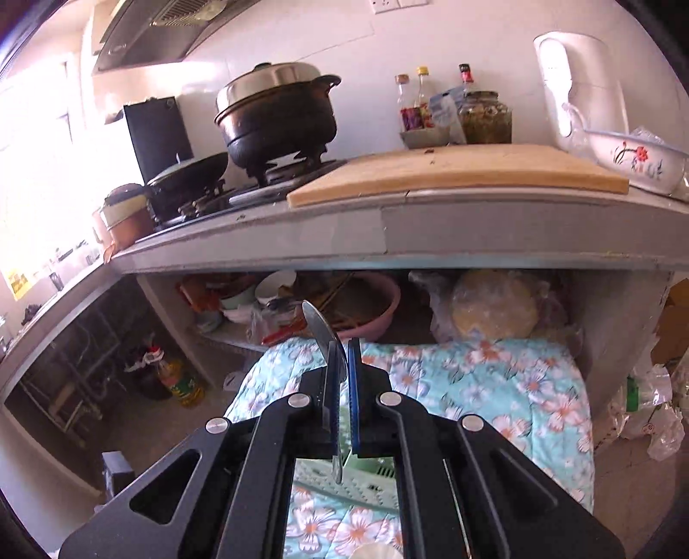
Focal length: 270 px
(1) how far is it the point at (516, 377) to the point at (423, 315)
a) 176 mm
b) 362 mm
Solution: b
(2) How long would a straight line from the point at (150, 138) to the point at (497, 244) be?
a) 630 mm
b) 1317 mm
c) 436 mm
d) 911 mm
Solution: b
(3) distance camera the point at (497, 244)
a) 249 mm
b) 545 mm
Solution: a
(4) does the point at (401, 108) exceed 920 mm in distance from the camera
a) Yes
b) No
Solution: b
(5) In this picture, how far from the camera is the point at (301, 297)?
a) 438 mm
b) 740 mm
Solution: b
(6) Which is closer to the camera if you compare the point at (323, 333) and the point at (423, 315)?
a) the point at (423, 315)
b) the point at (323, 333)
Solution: b
